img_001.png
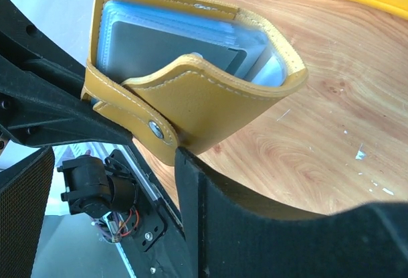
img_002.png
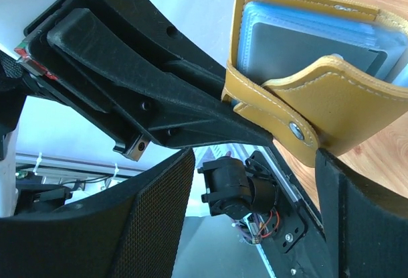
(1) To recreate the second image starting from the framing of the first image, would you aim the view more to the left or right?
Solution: Left.
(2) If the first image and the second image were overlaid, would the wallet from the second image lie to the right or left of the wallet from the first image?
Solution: Right.
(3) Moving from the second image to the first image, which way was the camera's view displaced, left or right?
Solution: Right.
